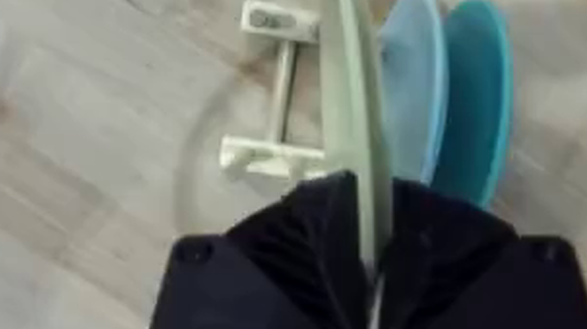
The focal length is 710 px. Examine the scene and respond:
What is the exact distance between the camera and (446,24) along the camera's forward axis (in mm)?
317

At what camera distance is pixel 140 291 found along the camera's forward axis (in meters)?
0.386

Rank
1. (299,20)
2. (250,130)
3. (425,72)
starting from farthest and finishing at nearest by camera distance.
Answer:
(250,130) → (299,20) → (425,72)

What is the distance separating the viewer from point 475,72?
27.6 cm

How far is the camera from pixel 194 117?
1.213 ft

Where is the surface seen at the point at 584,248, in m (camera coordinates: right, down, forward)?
(0.158, 0.046, 0.373)

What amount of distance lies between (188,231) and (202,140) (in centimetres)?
4.9

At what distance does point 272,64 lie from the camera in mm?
364

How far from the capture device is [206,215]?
378 millimetres

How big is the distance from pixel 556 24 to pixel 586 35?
0.017 meters

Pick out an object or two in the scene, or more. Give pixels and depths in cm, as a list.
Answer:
- light blue plate (413, 80): 27.7 cm

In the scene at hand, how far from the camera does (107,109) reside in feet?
1.217

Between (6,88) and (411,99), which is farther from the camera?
(6,88)

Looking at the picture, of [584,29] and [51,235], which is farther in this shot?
[51,235]

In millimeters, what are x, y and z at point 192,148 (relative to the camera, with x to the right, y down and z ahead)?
(-51, -9, 372)

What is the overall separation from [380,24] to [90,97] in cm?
15.2

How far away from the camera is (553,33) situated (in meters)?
0.355

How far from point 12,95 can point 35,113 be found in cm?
1.4
